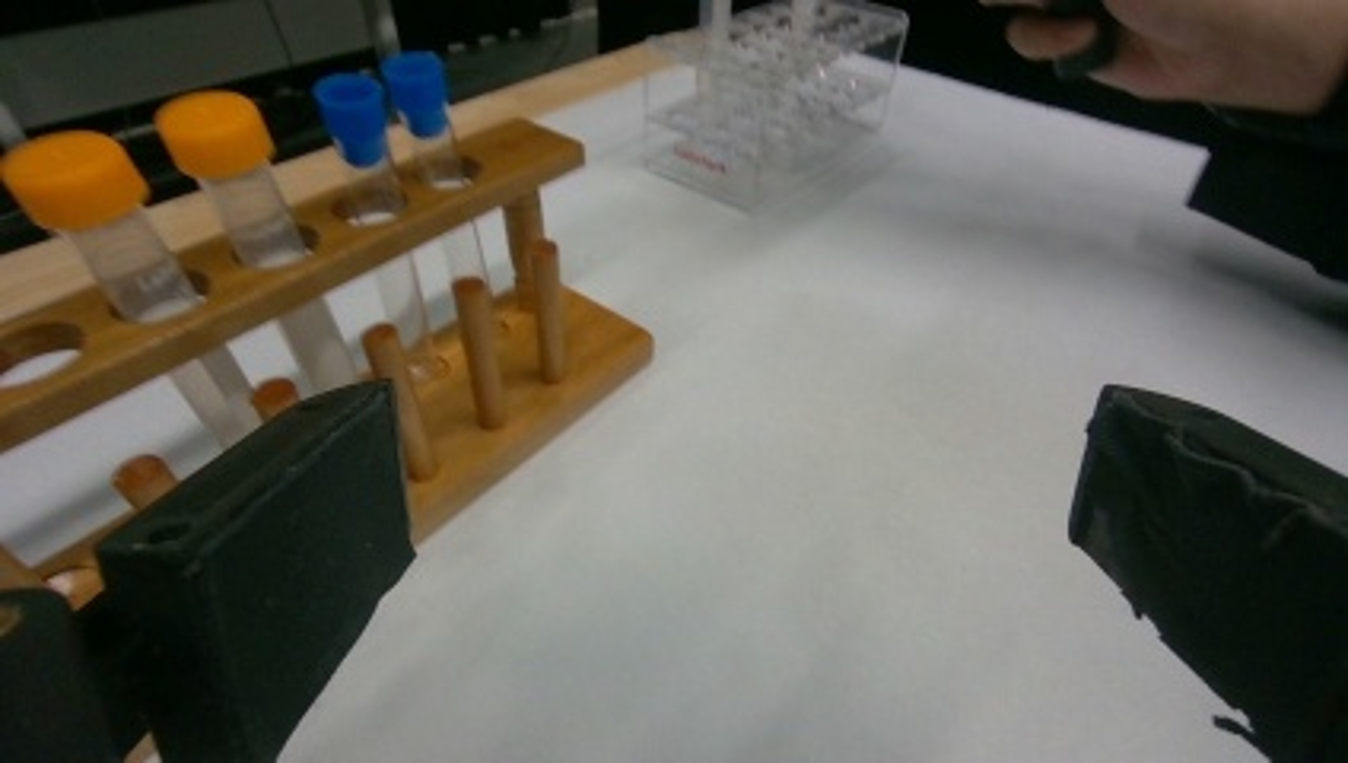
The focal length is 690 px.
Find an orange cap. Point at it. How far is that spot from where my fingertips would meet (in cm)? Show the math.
Where the fingertips would meet: at (733, 428), depth ≈ 11.4 cm
Orange cap: at (71, 176), depth ≈ 13.8 cm
Forward = object depth − fingertip depth = 13.8 − 11.4 = 2.4 cm
Right of the fingertips ≈ -13.1 cm
Down from the fingertips ≈ -4.9 cm
Distance = √(forward² + right² + down²) = √(2.4² + (-13.1)² + (-4.9)²) = 14.2 cm
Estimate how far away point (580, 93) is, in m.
0.550
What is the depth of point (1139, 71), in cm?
30.3
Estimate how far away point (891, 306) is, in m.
0.325
